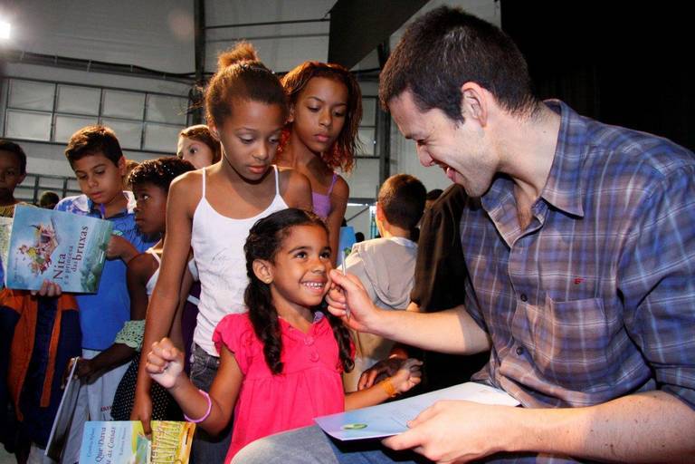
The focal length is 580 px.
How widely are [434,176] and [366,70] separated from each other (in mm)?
3395

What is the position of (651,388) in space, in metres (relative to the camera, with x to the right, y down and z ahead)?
(0.61, 0.31, 1.16)

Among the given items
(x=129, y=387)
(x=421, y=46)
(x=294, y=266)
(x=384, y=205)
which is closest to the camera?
(x=421, y=46)

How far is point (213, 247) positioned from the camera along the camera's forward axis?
5.93 ft

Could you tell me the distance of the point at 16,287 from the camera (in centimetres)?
230

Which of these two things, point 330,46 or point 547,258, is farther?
point 330,46

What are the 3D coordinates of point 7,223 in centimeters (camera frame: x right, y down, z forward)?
(-144, -4, 245)

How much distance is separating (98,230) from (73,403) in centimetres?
69

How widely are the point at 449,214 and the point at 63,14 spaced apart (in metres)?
13.0

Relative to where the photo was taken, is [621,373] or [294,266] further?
[294,266]

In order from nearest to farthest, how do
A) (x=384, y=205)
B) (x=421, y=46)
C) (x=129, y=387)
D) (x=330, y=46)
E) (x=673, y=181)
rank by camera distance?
(x=673, y=181) → (x=421, y=46) → (x=129, y=387) → (x=384, y=205) → (x=330, y=46)

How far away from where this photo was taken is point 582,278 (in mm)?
1143

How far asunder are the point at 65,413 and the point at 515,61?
1.88m

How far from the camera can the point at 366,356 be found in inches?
113

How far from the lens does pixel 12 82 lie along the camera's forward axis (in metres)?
12.8

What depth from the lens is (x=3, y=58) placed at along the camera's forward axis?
1252 cm

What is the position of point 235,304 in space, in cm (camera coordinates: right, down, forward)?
(-35, 23, 180)

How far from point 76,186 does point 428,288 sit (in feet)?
42.3

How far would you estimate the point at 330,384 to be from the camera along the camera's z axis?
1702 mm

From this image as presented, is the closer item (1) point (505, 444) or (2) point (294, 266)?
(1) point (505, 444)

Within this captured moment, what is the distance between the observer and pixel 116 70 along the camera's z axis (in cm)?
1302

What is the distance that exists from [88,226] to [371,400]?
137 cm

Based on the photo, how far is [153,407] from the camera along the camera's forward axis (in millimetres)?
2018
